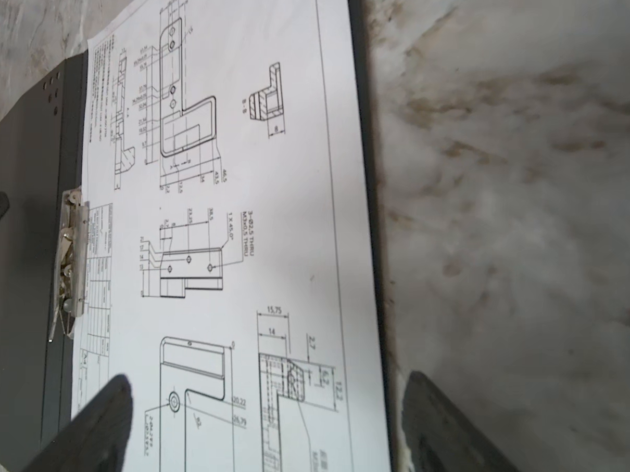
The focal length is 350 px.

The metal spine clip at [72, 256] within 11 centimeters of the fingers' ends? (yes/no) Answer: no
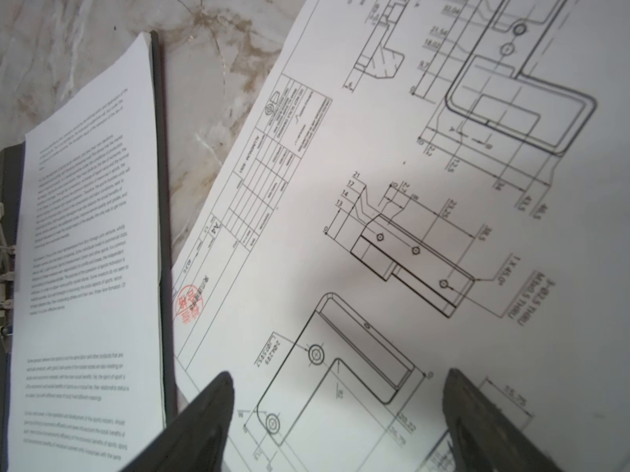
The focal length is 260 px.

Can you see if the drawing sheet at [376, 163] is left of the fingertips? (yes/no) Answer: no
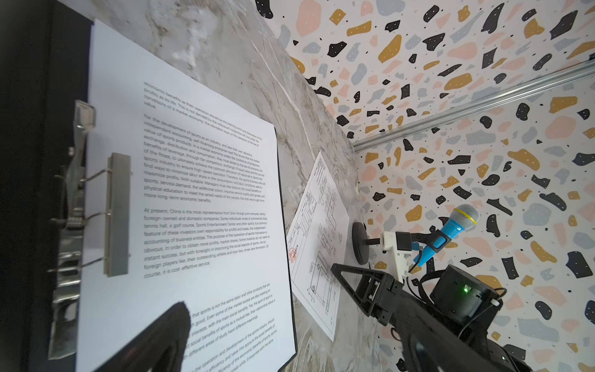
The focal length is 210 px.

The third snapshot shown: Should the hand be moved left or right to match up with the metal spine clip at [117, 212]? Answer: left
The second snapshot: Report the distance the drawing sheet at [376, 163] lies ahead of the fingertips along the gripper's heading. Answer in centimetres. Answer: 5.5 centimeters
